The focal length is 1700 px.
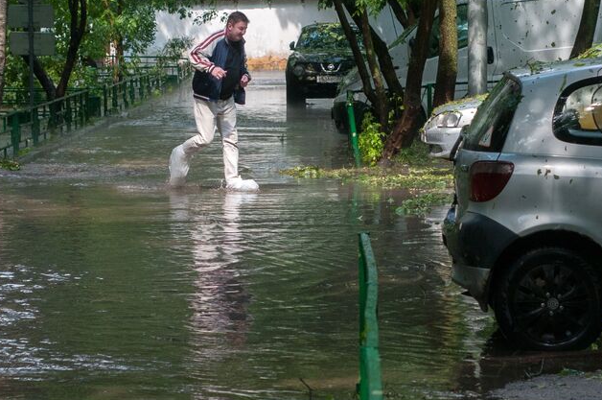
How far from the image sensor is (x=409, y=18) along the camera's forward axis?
29.2m

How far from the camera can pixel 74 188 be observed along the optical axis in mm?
21588

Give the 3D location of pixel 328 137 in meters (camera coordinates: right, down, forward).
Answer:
(0.51, -1.15, 31.49)

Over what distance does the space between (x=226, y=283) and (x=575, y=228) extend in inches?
156

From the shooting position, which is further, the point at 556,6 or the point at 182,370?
the point at 556,6

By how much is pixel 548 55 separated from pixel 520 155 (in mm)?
21825

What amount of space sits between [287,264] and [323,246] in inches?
50.3

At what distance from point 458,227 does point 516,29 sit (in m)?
21.5

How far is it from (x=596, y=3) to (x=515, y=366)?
20.2 metres

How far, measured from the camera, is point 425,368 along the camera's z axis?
9.60m

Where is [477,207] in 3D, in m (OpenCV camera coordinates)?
(1.04, 0.05, 9.98)

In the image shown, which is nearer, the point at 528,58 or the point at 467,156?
the point at 467,156

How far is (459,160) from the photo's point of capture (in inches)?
408

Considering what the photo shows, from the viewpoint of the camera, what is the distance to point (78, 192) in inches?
828

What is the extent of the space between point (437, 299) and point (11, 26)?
20718 millimetres

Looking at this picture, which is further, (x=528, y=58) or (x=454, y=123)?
(x=528, y=58)

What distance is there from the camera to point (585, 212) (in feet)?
32.1

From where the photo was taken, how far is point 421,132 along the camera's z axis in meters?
25.0

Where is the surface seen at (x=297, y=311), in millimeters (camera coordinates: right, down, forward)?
(-23, 770, 11754)

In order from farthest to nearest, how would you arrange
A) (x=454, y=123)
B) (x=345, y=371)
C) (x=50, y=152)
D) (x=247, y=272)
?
1. (x=50, y=152)
2. (x=454, y=123)
3. (x=247, y=272)
4. (x=345, y=371)

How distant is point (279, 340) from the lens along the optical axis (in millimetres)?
10663

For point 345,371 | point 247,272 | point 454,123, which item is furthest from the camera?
point 454,123

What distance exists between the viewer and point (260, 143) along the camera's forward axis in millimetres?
30307
